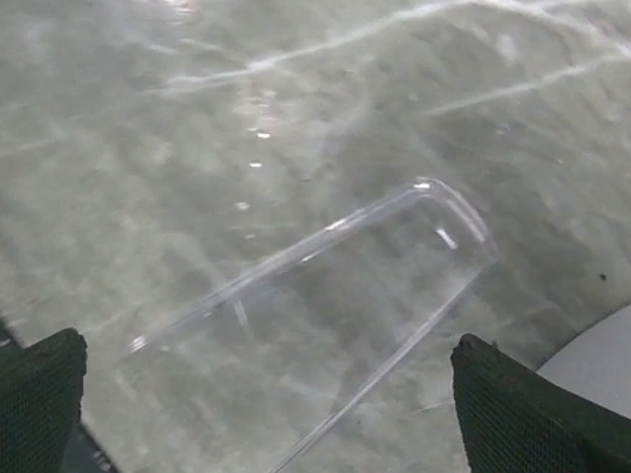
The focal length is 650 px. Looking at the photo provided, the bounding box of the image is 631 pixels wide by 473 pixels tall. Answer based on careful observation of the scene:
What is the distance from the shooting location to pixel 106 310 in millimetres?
250

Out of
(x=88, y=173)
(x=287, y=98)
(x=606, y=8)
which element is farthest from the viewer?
(x=88, y=173)

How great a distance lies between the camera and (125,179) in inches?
9.12

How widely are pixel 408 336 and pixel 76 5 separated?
0.161m

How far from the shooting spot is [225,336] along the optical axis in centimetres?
24.3

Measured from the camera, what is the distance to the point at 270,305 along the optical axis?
23.6cm

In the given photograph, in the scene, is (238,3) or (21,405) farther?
(238,3)

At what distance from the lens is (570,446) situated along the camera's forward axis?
0.083m

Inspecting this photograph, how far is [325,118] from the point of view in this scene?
212mm

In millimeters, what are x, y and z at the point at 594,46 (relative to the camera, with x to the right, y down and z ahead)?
(81, -55, 192)

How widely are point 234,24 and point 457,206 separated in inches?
3.66

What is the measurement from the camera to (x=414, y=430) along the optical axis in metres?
0.240

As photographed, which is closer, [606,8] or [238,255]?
[606,8]

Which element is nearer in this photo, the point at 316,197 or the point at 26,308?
the point at 316,197

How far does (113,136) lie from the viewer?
0.748ft

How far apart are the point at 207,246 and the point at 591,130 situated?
0.132m

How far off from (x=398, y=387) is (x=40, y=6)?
0.183 metres

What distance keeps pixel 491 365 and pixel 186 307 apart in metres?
0.149

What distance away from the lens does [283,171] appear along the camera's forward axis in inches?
8.67

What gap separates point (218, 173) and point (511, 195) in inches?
3.86

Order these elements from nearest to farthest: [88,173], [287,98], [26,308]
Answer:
[287,98], [88,173], [26,308]

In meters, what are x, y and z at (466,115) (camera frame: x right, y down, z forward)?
(0.047, -0.038, 0.204)

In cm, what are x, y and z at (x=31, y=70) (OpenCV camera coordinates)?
(-10.1, -5.9, 22.6)
